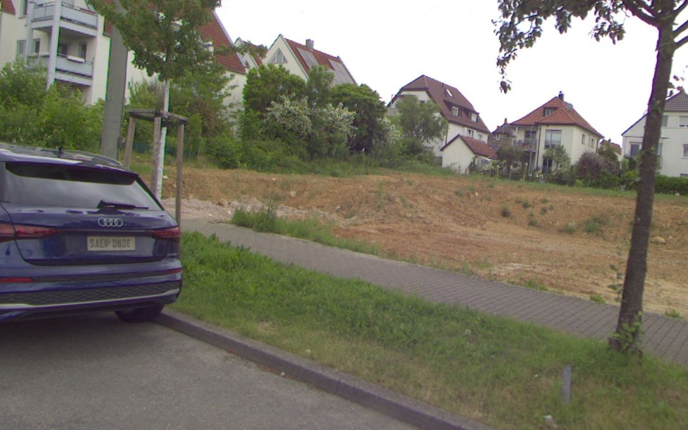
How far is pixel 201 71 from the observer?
8.06 metres

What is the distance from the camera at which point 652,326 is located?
243 inches

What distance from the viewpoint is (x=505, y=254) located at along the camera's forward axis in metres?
13.1

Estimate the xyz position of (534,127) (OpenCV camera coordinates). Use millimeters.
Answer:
(20810, -9230, 58981)

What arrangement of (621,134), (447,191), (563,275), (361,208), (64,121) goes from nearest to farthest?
(563,275) → (64,121) → (361,208) → (447,191) → (621,134)

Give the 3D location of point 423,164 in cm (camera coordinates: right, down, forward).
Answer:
(666, -397, 4585)

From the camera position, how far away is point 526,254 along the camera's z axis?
13597 millimetres

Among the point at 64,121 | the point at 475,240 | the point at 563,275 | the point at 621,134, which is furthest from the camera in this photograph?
the point at 621,134

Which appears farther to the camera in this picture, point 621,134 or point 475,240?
point 621,134

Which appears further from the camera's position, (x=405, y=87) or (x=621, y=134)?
(x=405, y=87)

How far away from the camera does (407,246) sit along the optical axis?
39.8 ft

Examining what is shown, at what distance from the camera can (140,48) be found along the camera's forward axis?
331 inches

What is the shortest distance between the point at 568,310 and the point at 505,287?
1192mm

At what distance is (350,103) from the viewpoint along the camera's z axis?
1736 inches

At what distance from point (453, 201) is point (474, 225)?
12.3ft

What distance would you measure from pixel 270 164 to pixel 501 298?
27.2m

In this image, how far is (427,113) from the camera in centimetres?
5815

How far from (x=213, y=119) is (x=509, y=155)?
3142 centimetres

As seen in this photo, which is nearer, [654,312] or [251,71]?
[654,312]

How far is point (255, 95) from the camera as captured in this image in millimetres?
38344

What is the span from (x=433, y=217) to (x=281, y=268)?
1278 centimetres

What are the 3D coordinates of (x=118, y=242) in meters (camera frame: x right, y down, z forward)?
(-1.70, 0.20, 4.64)

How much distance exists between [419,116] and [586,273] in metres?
48.7
